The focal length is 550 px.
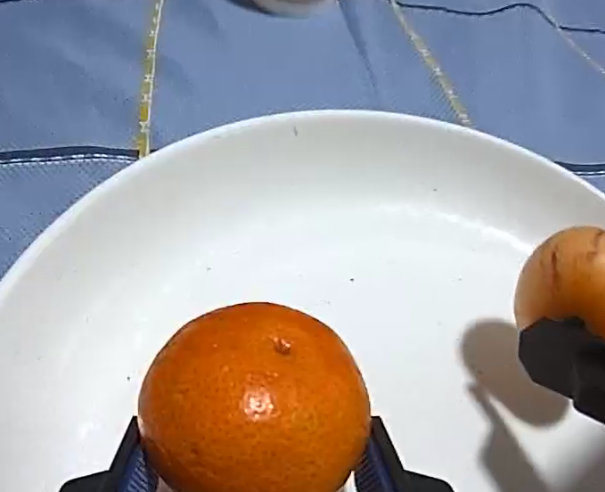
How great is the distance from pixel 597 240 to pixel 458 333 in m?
0.059

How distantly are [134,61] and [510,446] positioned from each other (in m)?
0.240

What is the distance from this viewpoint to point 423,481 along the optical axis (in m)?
0.089

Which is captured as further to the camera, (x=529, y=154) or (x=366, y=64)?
(x=366, y=64)

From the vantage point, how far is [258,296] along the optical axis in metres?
0.166

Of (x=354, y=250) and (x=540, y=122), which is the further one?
(x=540, y=122)

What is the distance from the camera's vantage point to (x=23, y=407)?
11.5 centimetres

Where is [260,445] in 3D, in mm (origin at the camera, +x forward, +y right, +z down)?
(87, -7, 33)

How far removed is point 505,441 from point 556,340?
1.73 inches

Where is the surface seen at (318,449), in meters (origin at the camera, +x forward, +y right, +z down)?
(0.090, 0.003, 0.035)

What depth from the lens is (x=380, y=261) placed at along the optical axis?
18.4 cm

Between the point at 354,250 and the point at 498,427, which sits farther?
the point at 354,250

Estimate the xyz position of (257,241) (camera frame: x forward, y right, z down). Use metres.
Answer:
(0.173, -0.014, -0.001)

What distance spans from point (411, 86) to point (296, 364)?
224 mm

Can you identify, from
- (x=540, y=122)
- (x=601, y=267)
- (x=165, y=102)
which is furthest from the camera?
(x=540, y=122)

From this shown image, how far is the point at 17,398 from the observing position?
0.377 ft

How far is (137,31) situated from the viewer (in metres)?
0.281

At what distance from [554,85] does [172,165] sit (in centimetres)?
26.3

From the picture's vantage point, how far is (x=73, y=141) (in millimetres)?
216

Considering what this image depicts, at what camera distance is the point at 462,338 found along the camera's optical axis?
0.567 ft

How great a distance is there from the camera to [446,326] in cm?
17.4

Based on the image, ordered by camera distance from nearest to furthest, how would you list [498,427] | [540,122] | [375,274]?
[498,427] → [375,274] → [540,122]
